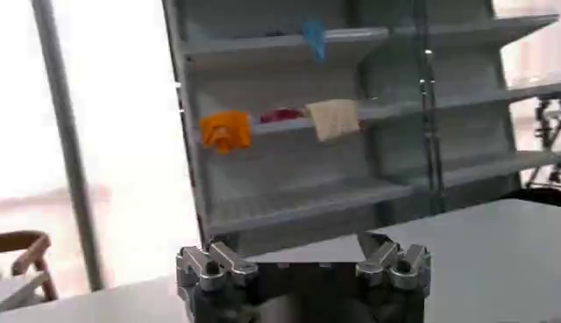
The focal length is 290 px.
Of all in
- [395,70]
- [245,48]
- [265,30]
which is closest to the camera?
[245,48]

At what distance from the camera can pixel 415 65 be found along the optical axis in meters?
1.210

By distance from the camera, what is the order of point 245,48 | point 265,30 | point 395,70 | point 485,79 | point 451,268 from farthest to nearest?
point 485,79 → point 265,30 → point 395,70 → point 245,48 → point 451,268

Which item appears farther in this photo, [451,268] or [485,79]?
[485,79]

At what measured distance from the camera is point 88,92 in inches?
61.44

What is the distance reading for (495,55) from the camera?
5.675ft

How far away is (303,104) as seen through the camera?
1.584 meters

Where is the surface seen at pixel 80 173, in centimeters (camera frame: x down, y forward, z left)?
(4.5, 157.3, 110.3)

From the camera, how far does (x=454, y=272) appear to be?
17.24 inches

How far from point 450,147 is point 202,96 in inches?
58.20

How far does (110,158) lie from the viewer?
1594 mm

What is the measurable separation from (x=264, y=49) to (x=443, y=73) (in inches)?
43.57

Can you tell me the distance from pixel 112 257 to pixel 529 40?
10.454 ft

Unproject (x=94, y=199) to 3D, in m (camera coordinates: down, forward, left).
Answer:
(0.191, 1.594, 1.039)

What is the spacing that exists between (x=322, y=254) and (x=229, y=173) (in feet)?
3.210

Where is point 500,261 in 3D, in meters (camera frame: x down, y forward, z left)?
(0.152, 0.450, -0.343)

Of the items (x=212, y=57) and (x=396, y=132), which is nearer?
(x=212, y=57)

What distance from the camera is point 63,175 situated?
1571mm

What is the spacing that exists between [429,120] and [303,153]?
2.063 feet

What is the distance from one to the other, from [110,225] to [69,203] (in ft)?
0.814

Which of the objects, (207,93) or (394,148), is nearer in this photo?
(207,93)

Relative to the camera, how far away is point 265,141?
59.21 inches

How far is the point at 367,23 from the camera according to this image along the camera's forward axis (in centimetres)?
152.7
